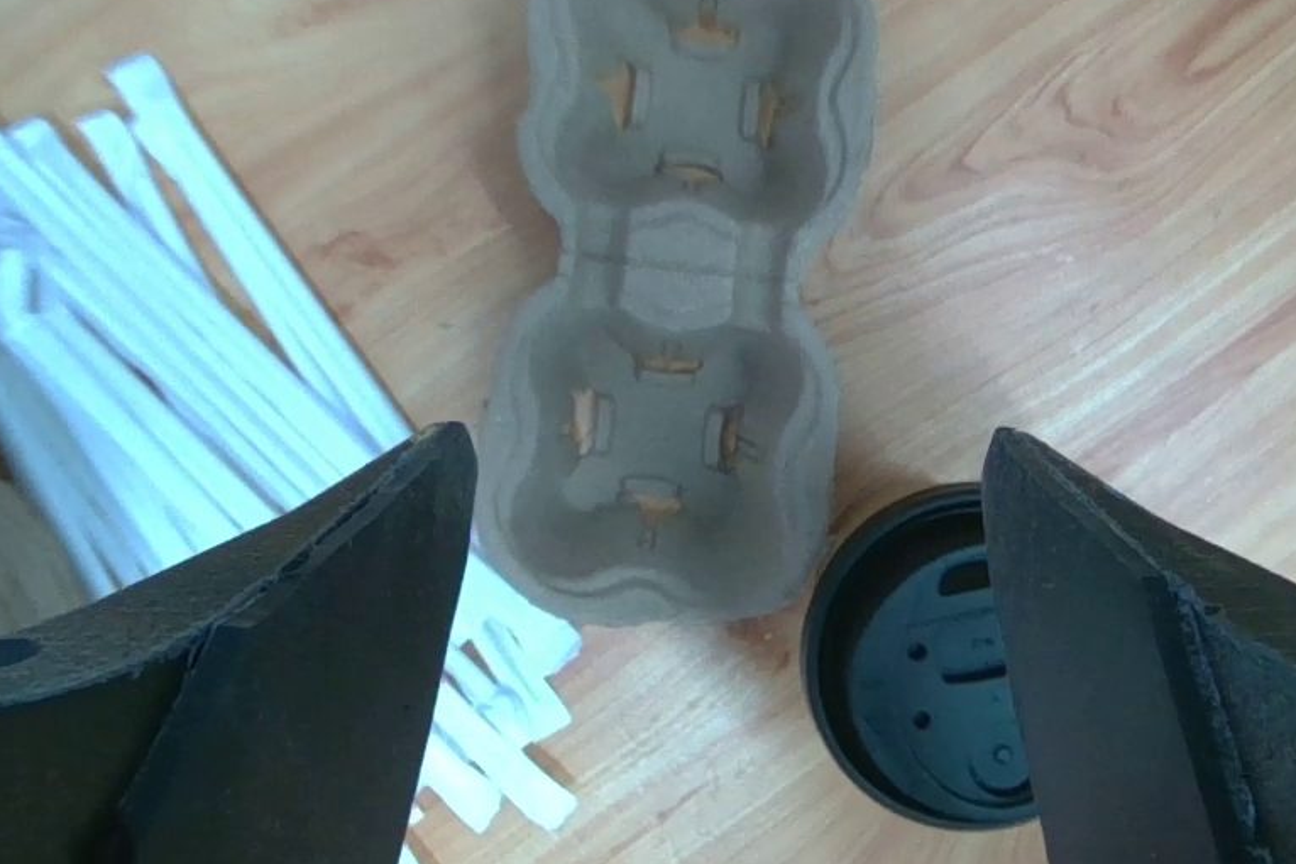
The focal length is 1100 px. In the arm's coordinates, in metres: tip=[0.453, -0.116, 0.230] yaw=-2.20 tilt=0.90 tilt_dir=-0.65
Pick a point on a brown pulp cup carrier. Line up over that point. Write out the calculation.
Brown pulp cup carrier: pixel (697, 120)
Spot straight below the gripper: (710, 393)
Offset right in the image ~ -0.005 m
Offset up in the image ~ 0.090 m
Image right, in the arm's axes = (cos(yaw), sin(yaw)) = (cos(-2.20), sin(-2.20)) = (-0.589, -0.808)
Image up, in the arm's axes = (-sin(yaw), cos(yaw)) = (0.808, -0.589)
Move = offset right * image right + offset up * image up = -0.005 * (-0.589, -0.808) + 0.090 * (0.808, -0.589) = (0.076, -0.049) m
New position = tip + move = (0.453, -0.116) + (0.076, -0.049) = (0.529, -0.165) m
Length of the move = sqrt(0.076**2 + (-0.049)**2) = 0.090 m
Already lined up (within 0.02 m)? 0.090 >= 0.02, so no
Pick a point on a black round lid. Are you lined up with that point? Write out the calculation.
Black round lid: pixel (900, 645)
Spot straight below the gripper: (710, 393)
Offset right in the image ~ 0.046 m
Offset up in the image ~ -0.056 m
Image right, in the arm's axes = (cos(yaw), sin(yaw)) = (cos(-2.20), sin(-2.20)) = (-0.589, -0.808)
Image up, in the arm's axes = (-sin(yaw), cos(yaw)) = (0.808, -0.589)
Move = offset right * image right + offset up * image up = 0.046 * (-0.589, -0.808) + (-0.056) * (0.808, -0.589) = (-0.072, -0.004) m
New position = tip + move = (0.453, -0.116) + (-0.072, -0.004) = (0.381, -0.120) m
Length of the move = sqrt((-0.072)**2 + (-0.004)**2) = 0.072 m
Lined up (within 0.02 m)? 0.072 >= 0.02, so no
